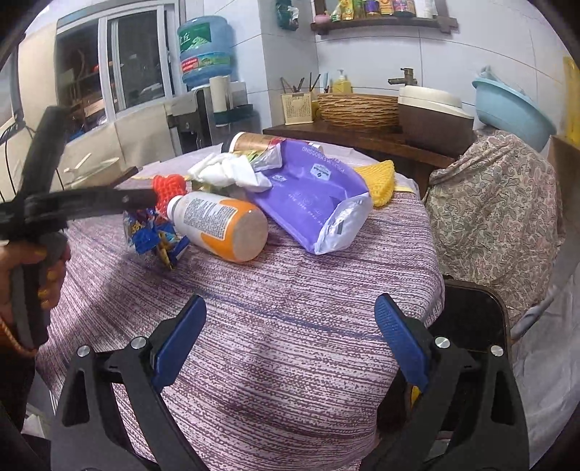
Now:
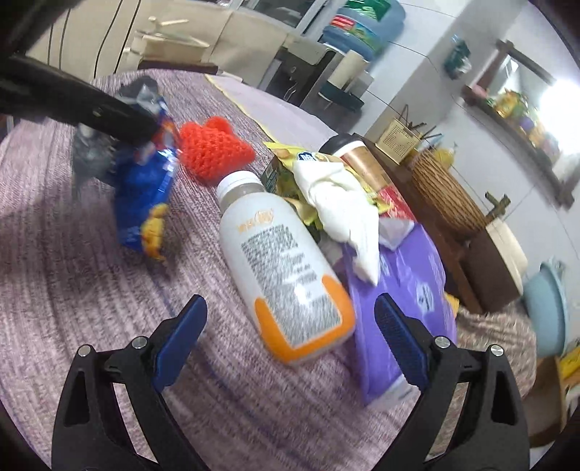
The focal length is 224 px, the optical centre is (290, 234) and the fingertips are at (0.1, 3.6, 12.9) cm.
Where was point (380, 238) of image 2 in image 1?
[264, 167]
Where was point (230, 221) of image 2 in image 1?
[175, 217]
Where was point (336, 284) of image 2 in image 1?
[233, 200]
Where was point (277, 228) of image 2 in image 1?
[192, 202]
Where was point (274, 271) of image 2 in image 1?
[198, 217]
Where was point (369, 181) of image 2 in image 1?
[257, 147]
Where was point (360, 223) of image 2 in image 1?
[229, 167]
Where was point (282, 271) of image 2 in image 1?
[200, 214]
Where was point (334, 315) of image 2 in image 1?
[231, 210]
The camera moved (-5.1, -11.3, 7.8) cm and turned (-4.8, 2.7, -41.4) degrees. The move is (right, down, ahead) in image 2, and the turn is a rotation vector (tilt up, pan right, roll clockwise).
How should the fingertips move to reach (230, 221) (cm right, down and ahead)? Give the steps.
Match in image 1: (175, 217)
Lens distortion: too large to triangulate
Depth by eye ≈ 14.3 cm
Right of the camera ≈ -4.0 cm
Down from the camera ≈ -0.9 cm
Offset = (right, down, depth) - fingertips = (-4.0, -0.9, 14.3) - (0.1, 3.6, 12.9) = (-4.1, -4.5, 1.4) cm
Between the fingers? no
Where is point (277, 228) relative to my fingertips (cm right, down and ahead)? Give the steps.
Match in image 1: (192, 202)
Lens distortion: too large to triangulate
Depth by eye ≈ 13.4 cm
Right of the camera = (x - centre x) · depth / focal length = (277 - 290) · 13.4 / 224 = -0.8 cm
Down from the camera = (y - centre y) · depth / focal length = (228 - 234) · 13.4 / 224 = -0.4 cm
Offset = (right, down, depth) - fingertips = (-0.8, -0.4, 13.4) - (0.1, 3.6, 12.9) = (-0.9, -4.0, 0.5) cm
Between the fingers? no
